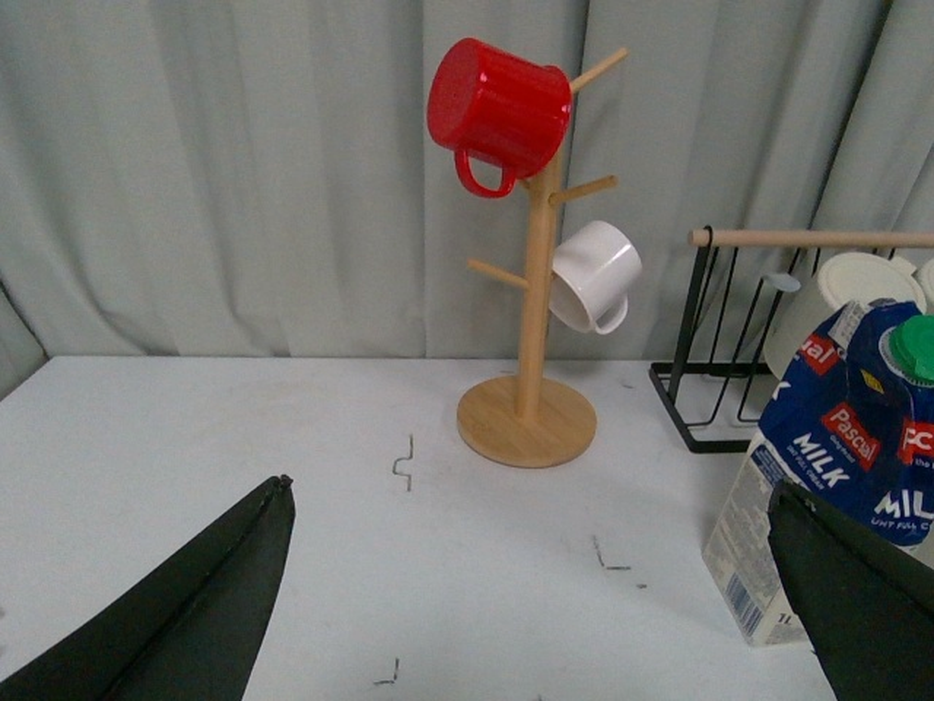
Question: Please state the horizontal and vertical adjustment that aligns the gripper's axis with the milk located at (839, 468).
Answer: 18.7 centimeters right, then 13.1 centimeters down

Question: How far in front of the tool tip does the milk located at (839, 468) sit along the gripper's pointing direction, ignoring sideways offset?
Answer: 15.6 centimeters

